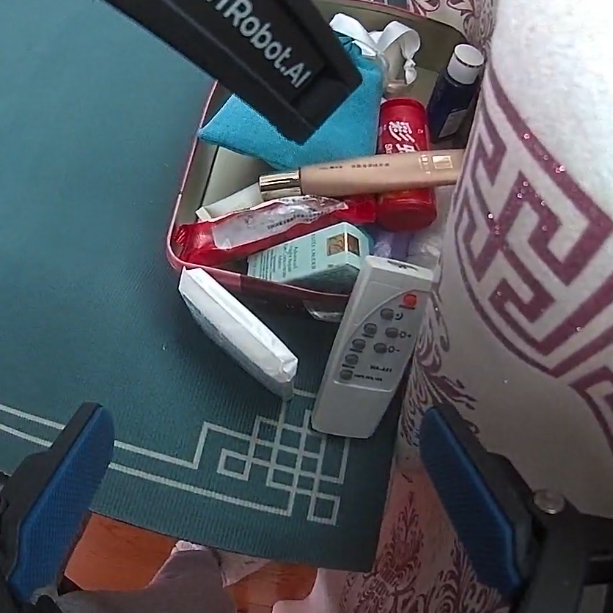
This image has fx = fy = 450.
If you measured the white packet at pixel (238, 334) with a tape, what would you get along its longest side (millimeters)? A rough figure will do. Answer: Somewhere around 83 millimetres.
If I drew a straight line from the white packet at pixel (238, 334) to the white remote at pixel (374, 349), how long would it be (millimeters)? A rough figure will do. Answer: Best guess: 76 millimetres.
What's the camera depth reading for the white remote at pixel (374, 349) (millimeters)? A rough figure will do. Answer: The camera is 244 millimetres from the white remote at pixel (374, 349).
